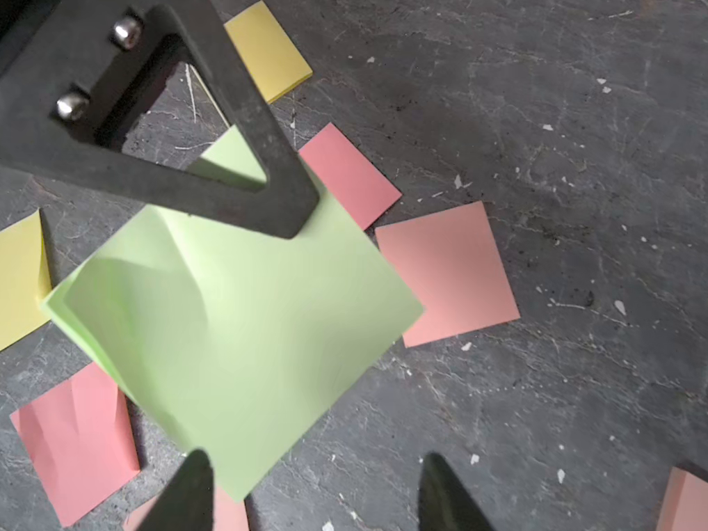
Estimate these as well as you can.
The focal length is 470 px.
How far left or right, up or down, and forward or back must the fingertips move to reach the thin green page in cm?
Looks like 2.5 cm to the left, 0.1 cm up and 4.1 cm forward.
